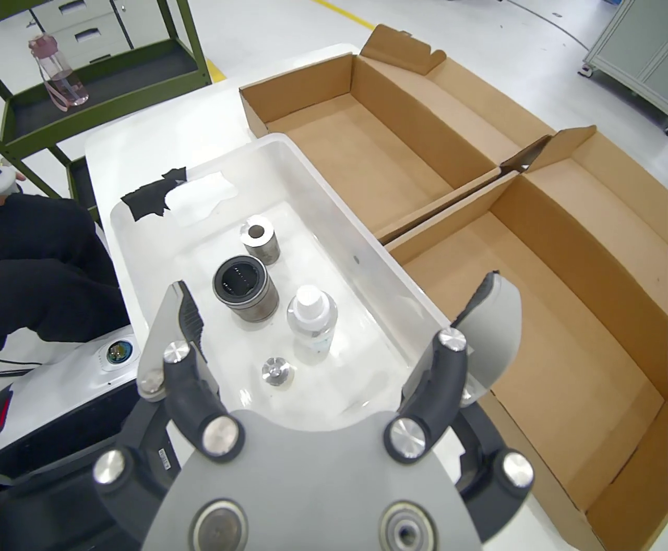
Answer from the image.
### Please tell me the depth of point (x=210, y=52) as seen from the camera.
Point (x=210, y=52) sits about 1.700 metres away.

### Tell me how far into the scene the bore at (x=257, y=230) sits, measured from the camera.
Depth: 0.282 metres.

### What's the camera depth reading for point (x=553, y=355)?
Looks like 0.259 metres.

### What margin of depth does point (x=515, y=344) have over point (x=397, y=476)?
Point (x=515, y=344) is farther by 0.027 metres.

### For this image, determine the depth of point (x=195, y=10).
About 2.064 metres.

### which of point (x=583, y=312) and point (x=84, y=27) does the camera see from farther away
Point (x=84, y=27) is the more distant one.

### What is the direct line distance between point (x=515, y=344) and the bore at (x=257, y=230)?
My estimate is 0.256 metres.

